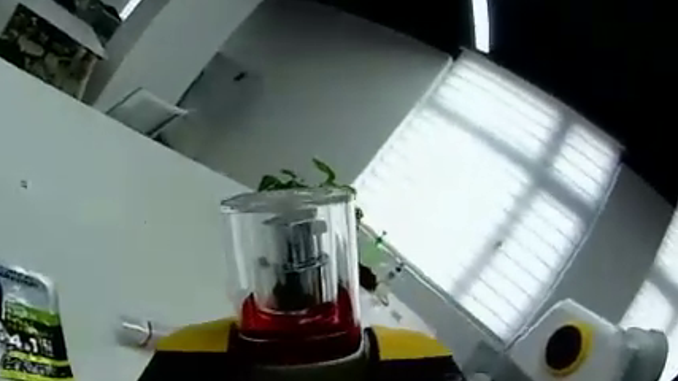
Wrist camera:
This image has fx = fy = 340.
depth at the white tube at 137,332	355 mm
